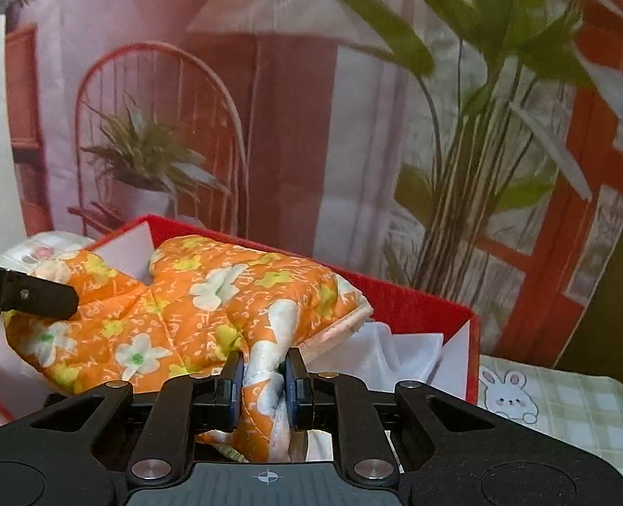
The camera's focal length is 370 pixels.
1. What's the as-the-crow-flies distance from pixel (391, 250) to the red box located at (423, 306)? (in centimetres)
23.0
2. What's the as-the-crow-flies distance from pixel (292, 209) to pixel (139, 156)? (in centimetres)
30.3
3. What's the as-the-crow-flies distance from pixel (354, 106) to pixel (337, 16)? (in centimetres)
11.7
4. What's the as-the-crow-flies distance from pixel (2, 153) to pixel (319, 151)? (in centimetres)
97.6
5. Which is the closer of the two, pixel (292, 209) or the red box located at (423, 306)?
red box located at (423, 306)
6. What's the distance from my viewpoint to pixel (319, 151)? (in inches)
19.0
